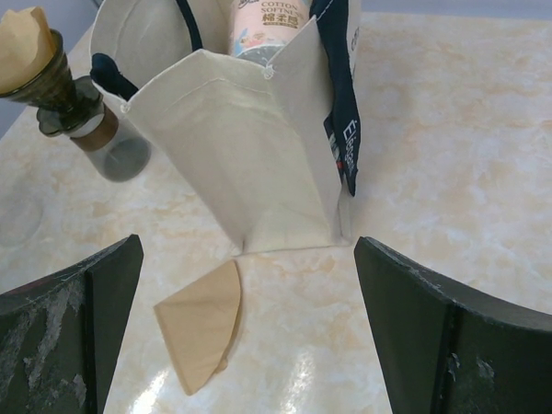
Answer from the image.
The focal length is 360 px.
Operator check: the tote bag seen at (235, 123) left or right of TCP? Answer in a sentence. Pretty sure it's left.
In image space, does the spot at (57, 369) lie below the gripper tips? Yes.
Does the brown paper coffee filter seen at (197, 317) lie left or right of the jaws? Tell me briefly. The brown paper coffee filter seen at (197, 317)? left.
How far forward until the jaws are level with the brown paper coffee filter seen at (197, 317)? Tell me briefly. 8.3 cm ahead.
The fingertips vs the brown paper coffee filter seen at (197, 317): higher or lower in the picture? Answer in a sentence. In the picture, the fingertips appear higher than the brown paper coffee filter seen at (197, 317).
